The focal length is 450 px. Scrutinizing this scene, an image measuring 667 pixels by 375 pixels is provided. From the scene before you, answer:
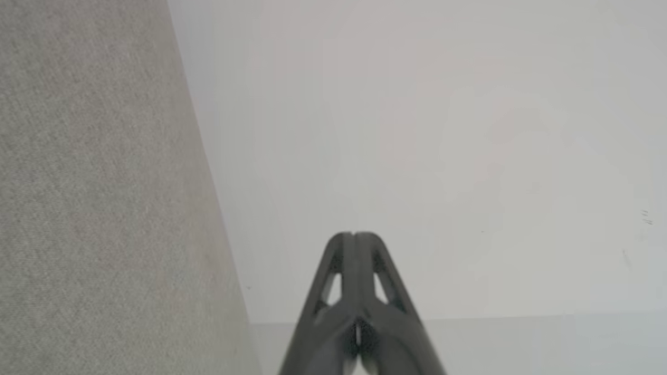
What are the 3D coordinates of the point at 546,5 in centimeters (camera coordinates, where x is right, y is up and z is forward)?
(22.5, 19.4, 45.2)

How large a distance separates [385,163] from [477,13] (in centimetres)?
21.8

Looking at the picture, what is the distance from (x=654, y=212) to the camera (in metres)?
0.599

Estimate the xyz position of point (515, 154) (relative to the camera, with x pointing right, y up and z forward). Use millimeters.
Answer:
(234, 43, 562)

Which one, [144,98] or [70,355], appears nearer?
[70,355]

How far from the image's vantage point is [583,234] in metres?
0.625

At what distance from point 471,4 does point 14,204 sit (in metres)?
0.449

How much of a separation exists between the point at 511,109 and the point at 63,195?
47.7 centimetres

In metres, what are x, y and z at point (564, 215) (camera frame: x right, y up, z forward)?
(0.323, -0.039, 0.607)

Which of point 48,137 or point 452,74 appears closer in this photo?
point 48,137

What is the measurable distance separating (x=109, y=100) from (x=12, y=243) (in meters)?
0.103

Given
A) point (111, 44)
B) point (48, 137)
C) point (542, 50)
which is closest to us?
point (48, 137)

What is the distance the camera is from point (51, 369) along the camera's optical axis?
0.655ft

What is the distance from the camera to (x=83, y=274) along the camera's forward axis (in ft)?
0.734

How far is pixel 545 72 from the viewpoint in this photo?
49.6 centimetres

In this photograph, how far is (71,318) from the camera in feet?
0.701

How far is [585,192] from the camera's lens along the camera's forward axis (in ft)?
1.914

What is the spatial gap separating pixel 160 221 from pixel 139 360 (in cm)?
9.0

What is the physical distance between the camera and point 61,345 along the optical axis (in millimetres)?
206

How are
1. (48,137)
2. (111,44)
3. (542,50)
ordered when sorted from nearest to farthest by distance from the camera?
(48,137) < (111,44) < (542,50)

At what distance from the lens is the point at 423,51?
0.504 m

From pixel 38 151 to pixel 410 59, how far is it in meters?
0.406
